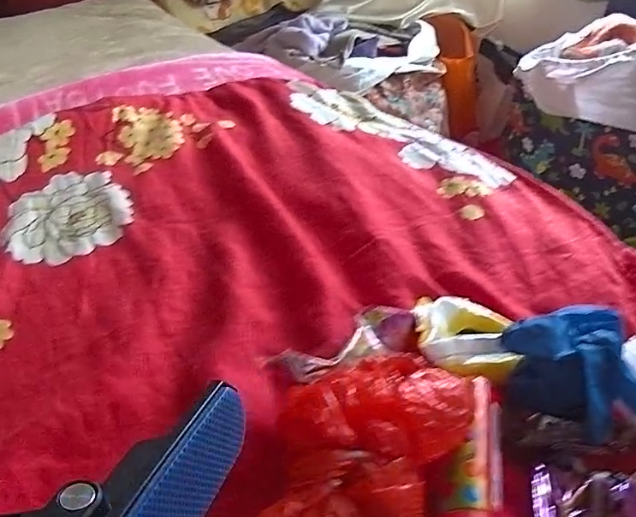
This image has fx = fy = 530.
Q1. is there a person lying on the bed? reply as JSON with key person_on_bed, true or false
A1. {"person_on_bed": false}

Q2. please estimate depth for the red flowered blanket at x=127, y=299
Use centimetres.
A2. Its depth is about 29.5cm.

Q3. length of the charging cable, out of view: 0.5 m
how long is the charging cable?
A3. The charging cable is 0.5 m long.

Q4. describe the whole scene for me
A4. A bed is covered with a red blanket printed with white and yellow flowers. A crumpled plastic bag, shiny wrappers and a bunched blue cloth lie at the near end, with a black and blue gripper finger poking in at the bottom. Clothes and fabric bags or bins are piled up behind the bed.

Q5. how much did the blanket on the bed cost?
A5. can't tell from a photo

Q6. I need to know which of the purple wrapper at x=590, y=504 and the blue glove at x=573, y=367 is farther from the camera.
A6. That would be the blue glove.

Q7. Which is closer: the point at x=478, y=496, the dinosaur-print bag at x=607, y=162?
A7. That's the point at x=478, y=496.

